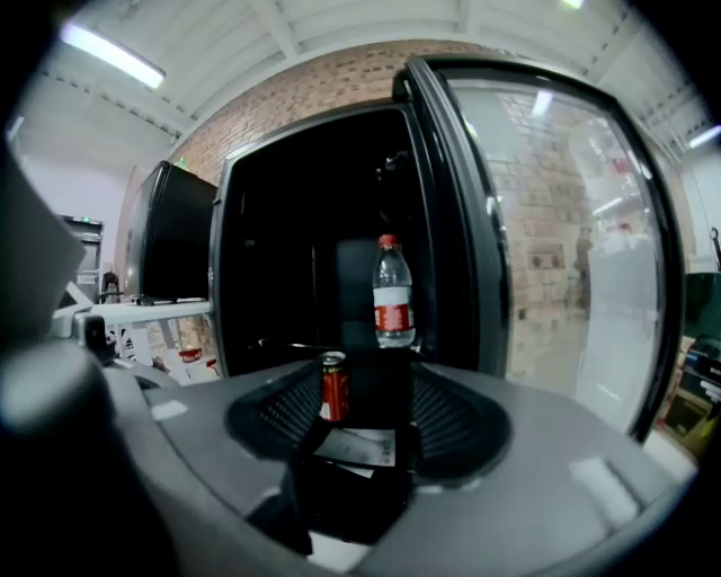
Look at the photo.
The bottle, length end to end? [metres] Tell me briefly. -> I'd say 0.176 m.
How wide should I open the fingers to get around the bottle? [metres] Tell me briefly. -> It's about 0.054 m across.
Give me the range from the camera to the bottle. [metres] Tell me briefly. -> Roughly 0.242 m from the viewpoint.
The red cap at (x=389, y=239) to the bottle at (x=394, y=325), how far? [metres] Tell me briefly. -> I get 0.135 m.
